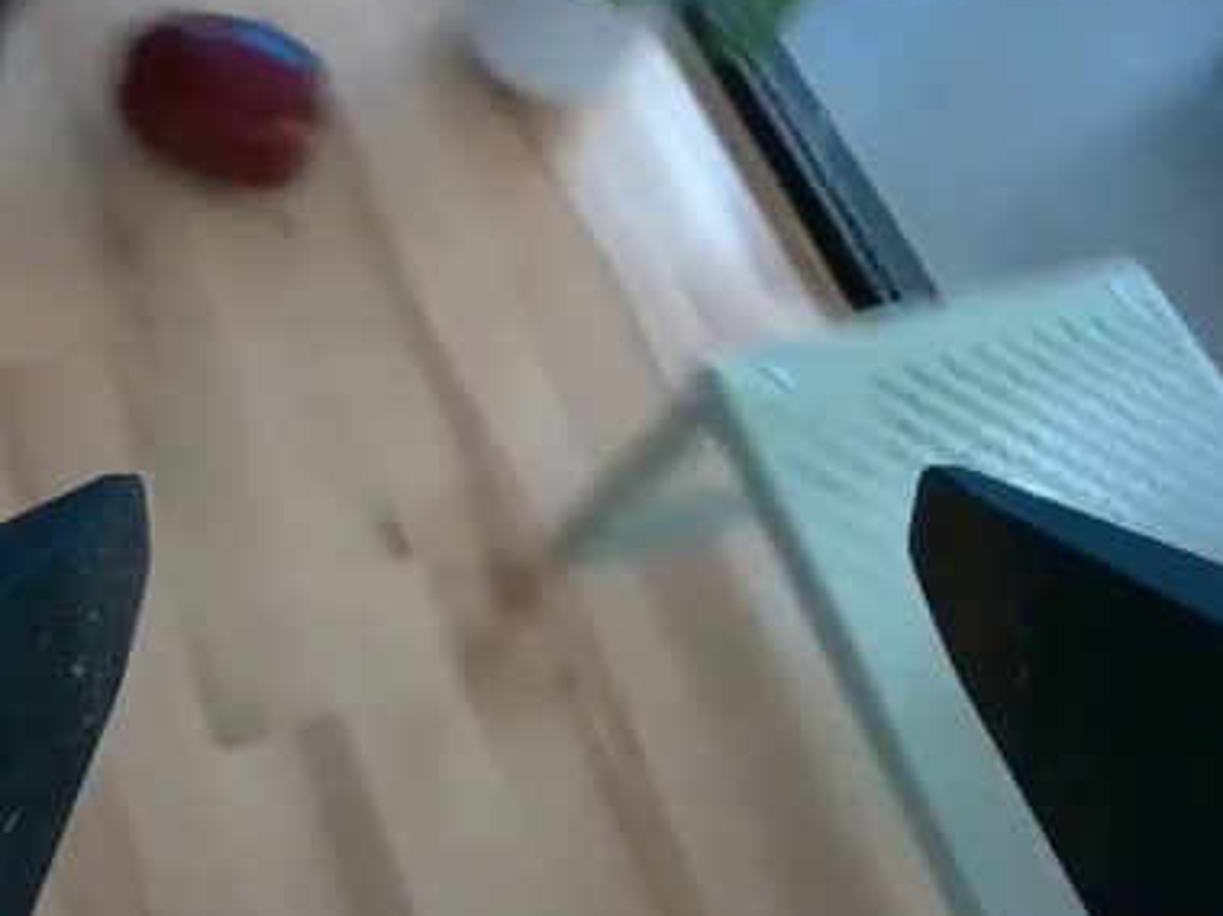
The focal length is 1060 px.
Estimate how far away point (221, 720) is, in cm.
34.6
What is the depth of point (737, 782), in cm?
39.2
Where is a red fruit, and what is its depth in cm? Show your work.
Pixel: (224, 101)
Edges: (122, 71), (320, 120)
Apparent size = √((320 - 122)² + (120 - 71)²) = 204 px
Real size ≈ 8.0 cm
Depth = focal length · real size / apparent size = 1060 · 8.0 / 204 = 41.6 cm
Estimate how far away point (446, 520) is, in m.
0.408
